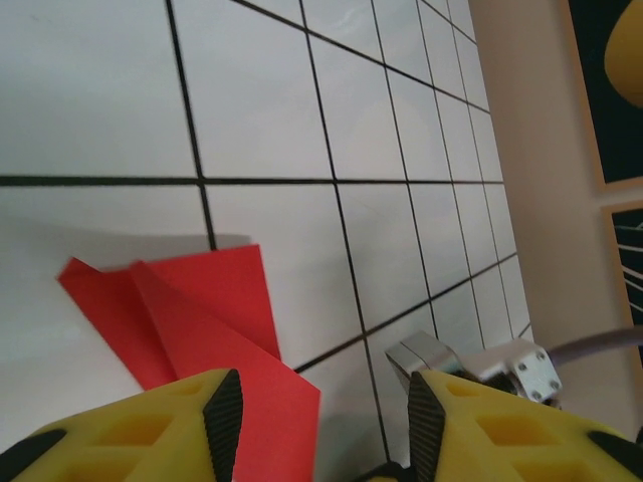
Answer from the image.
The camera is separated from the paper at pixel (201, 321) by 16 cm.
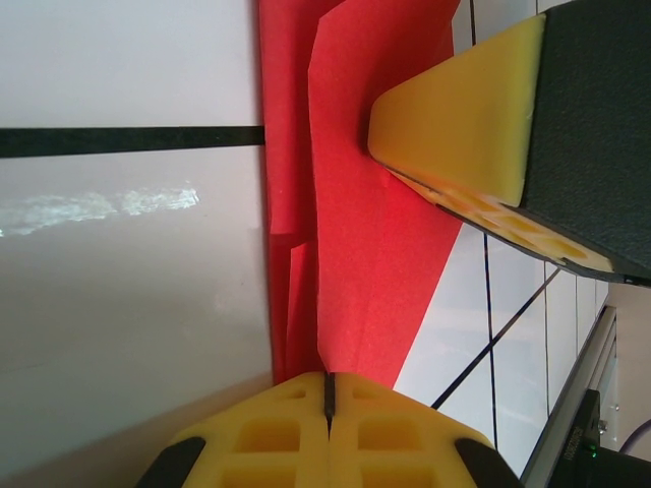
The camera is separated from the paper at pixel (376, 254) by 11 cm.
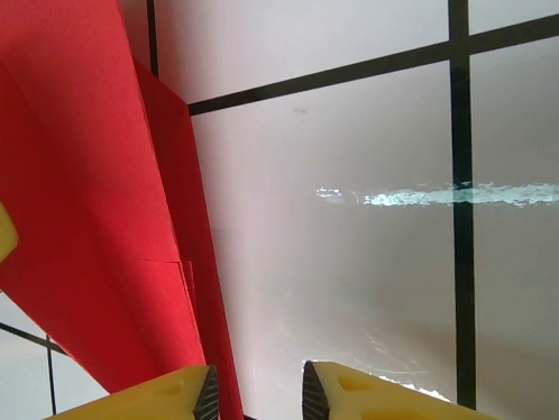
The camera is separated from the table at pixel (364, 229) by 11 cm.
